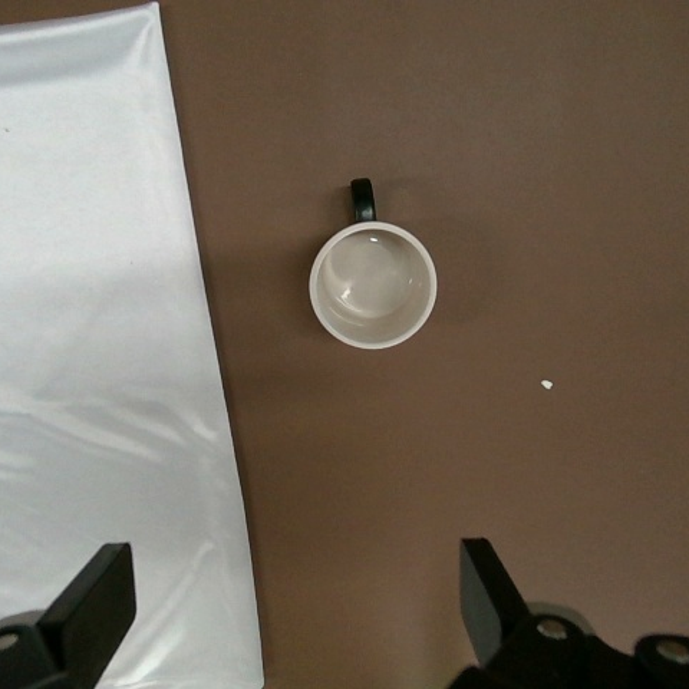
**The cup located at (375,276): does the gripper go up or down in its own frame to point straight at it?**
Up

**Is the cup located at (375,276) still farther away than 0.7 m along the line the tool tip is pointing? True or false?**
False

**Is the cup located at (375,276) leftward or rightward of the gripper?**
right

